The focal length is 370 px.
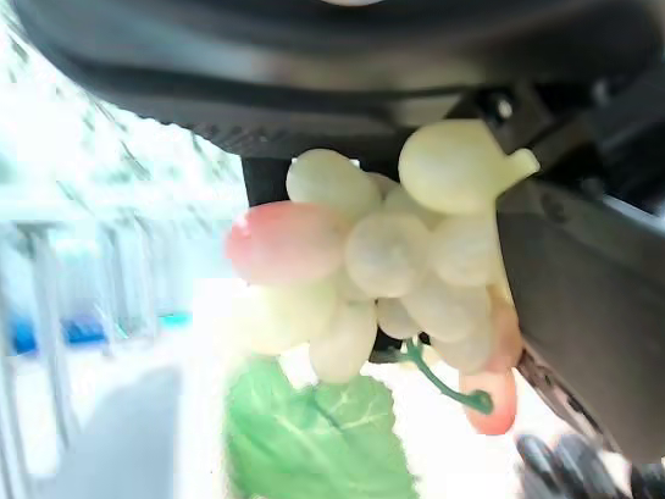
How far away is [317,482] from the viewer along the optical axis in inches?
3.92

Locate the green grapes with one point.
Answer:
(391, 260)

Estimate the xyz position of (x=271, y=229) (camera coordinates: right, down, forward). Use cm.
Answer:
(-1.3, -0.4, 8.2)

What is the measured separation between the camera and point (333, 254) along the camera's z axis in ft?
0.282

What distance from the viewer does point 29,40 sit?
0.054 meters

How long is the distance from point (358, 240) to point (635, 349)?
5.5 cm

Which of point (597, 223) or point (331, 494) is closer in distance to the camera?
point (597, 223)

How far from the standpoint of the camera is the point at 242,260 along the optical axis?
83 millimetres

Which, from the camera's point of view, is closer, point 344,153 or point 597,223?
point 597,223

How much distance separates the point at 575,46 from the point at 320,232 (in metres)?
0.054

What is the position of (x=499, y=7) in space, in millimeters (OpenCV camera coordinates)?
(20, -28, 45)

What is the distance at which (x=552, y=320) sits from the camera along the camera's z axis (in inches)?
2.86

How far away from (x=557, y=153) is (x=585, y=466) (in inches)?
9.45

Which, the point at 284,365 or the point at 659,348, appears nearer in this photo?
the point at 659,348

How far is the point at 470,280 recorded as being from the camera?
8.4 cm

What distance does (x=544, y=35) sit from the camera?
0.153 ft

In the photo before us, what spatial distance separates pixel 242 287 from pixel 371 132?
1.95 inches

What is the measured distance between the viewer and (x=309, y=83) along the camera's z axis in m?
0.055
